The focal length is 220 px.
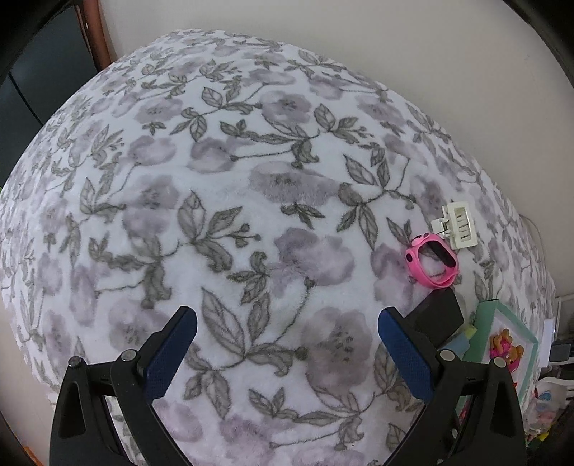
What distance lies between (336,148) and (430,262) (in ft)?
0.507

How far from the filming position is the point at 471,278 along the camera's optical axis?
192 millimetres

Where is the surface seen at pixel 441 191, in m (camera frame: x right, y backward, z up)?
(0.192, -0.217, 0.067)

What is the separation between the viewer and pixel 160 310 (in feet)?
0.497

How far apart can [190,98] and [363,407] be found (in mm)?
392

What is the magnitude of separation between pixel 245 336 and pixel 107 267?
0.468 feet

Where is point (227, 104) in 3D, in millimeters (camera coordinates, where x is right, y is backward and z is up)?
(-70, -221, 172)

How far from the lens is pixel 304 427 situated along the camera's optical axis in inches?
5.39

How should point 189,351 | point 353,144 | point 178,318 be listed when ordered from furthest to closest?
point 353,144 > point 189,351 > point 178,318

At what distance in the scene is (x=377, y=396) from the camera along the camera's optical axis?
15.0 centimetres

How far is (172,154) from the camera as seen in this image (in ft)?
0.632

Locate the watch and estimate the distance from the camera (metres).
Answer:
[432, 263], 0.191 metres

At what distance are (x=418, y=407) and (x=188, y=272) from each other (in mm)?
255

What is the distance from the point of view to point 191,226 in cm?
17.4

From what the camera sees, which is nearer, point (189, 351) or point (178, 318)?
point (178, 318)

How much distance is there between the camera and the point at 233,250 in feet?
0.566

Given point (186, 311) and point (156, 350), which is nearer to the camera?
point (156, 350)

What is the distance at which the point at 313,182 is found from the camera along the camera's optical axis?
189mm
